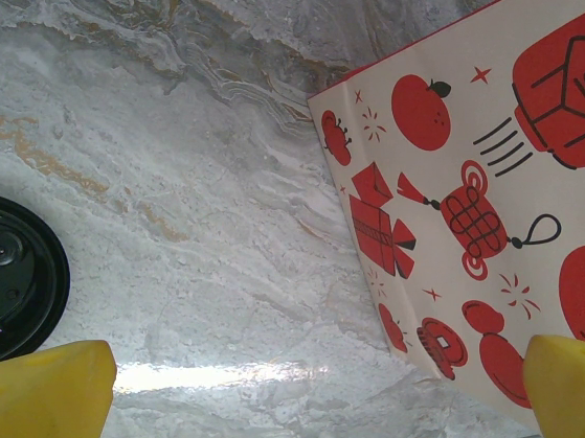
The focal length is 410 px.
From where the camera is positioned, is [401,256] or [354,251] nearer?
[401,256]

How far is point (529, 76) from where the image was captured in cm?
14.3

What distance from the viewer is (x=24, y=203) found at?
223 millimetres

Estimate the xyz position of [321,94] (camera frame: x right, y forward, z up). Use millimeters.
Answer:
(19, 267, 82)

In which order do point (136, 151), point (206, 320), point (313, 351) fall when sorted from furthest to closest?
1. point (313, 351)
2. point (206, 320)
3. point (136, 151)

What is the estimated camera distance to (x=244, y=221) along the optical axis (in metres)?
0.274

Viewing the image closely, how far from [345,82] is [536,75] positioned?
0.389 feet

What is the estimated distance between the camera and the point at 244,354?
10.95 inches

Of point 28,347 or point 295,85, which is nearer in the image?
point 28,347

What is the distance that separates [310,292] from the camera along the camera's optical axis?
0.296m

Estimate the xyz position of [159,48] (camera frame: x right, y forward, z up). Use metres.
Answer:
(-0.080, 0.247, 0.103)

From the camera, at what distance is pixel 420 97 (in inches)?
7.67

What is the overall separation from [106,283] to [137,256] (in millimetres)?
23

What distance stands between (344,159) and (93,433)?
215mm

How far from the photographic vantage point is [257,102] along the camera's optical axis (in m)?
0.274

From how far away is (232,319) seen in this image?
274 millimetres

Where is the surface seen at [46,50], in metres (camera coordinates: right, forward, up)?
(-0.133, 0.223, 0.091)

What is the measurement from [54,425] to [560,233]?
165 millimetres

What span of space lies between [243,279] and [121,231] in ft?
0.266

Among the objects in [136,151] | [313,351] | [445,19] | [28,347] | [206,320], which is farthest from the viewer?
[445,19]

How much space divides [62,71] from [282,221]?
0.156 metres

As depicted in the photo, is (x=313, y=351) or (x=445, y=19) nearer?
(x=313, y=351)

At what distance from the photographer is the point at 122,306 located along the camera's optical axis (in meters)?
0.246
